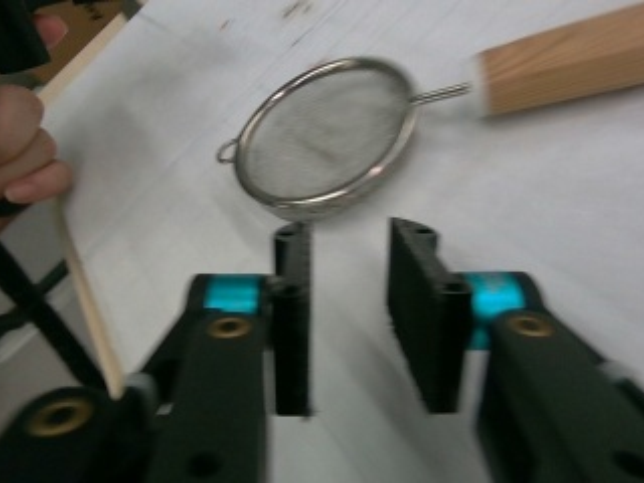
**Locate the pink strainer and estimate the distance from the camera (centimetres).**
not in view

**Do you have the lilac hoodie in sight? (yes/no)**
no

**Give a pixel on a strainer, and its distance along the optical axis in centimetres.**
(329, 129), 17.1 centimetres

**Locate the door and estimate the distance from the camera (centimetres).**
not in frame

